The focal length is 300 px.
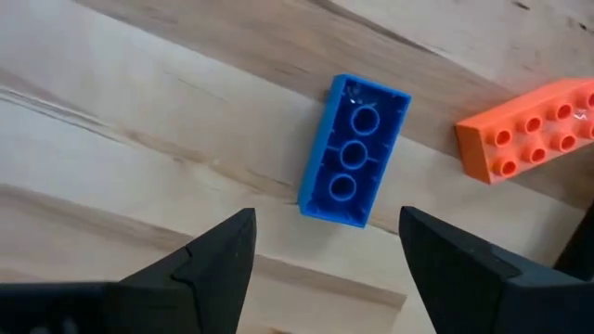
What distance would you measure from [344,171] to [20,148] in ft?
0.488

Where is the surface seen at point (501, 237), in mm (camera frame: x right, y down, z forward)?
(127, 44, 191)

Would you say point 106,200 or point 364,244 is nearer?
point 106,200

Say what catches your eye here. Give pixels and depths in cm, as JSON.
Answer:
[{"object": "blue block", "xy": [354, 166], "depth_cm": 13.7}, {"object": "red block", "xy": [533, 130], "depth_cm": 14.9}]

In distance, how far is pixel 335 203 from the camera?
0.471 ft

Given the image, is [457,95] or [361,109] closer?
[361,109]

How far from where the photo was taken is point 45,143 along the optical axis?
0.137 m

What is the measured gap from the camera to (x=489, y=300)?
0.061 meters

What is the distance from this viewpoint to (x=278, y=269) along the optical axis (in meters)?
0.172

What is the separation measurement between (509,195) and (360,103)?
0.399 ft

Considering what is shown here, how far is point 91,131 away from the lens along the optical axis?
13.9cm

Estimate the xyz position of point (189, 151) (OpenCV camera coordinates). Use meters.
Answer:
(-0.056, -0.008, 0.148)

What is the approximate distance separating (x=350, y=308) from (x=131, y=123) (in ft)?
0.529

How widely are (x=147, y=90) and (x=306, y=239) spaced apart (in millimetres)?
111

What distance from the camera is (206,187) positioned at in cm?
15.4

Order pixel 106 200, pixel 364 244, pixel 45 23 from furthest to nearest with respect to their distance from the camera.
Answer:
pixel 364 244, pixel 106 200, pixel 45 23

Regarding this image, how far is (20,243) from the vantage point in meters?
0.147

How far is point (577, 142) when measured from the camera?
158 millimetres
